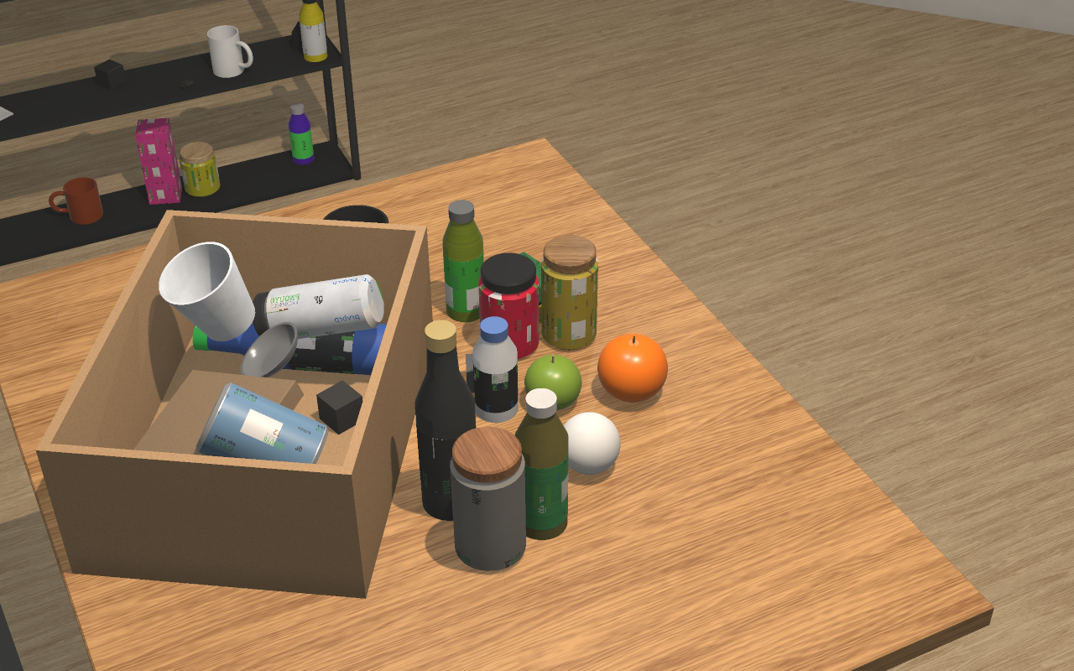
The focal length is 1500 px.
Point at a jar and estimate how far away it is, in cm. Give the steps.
Location: (569, 292)
Edge pixels: (569, 235), (569, 349)
Size in the image = 349 − 235 = 114 px
True size ≈ 13.6 cm
Distance = focal length × true size ÷ size in the image = 1500 × 13.6 ÷ 114 = 178.9 cm
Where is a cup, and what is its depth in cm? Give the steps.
Location: (200, 279)
Edge pixels: (177, 254), (249, 326)
Size in the image = √((249 − 177)² + (326 − 254)²) = 102 px
True size ≈ 11.0 cm
Distance = focal length × true size ÷ size in the image = 1500 × 11.0 ÷ 102 = 161.8 cm
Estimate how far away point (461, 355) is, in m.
1.766
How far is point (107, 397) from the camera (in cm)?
153.8
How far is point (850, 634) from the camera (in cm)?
143.6
